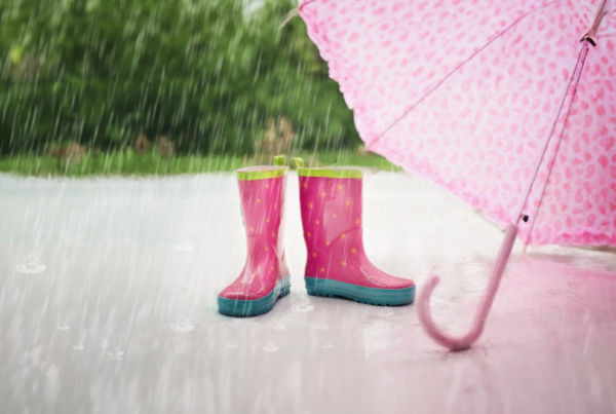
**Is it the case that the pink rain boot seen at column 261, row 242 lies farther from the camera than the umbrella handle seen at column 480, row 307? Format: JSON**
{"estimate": true}

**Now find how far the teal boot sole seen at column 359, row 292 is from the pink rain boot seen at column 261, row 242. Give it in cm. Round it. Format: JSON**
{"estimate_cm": 17}

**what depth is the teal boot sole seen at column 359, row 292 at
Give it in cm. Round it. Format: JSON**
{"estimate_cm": 130}

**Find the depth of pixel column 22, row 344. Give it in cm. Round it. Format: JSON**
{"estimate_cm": 115}

